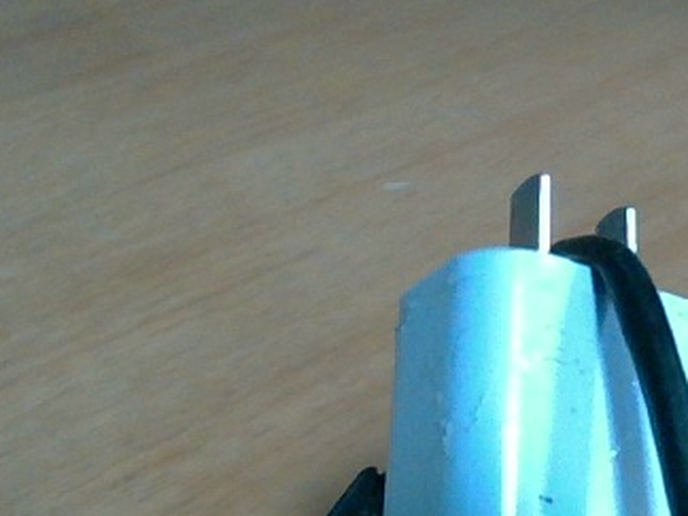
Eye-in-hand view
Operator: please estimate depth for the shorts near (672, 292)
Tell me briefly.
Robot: The camera can't see the shorts from here.
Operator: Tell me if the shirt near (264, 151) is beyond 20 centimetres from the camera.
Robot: I'd need a view that shows the shirt, and this one doesn't.
Operator: The surface at (54, 336) or the surface at (578, 130): which one is farther away from the camera? Answer in a sentence.
Robot: Looking at the surface at (54, 336) and the surface at (578, 130), the one further back is the surface at (578, 130).
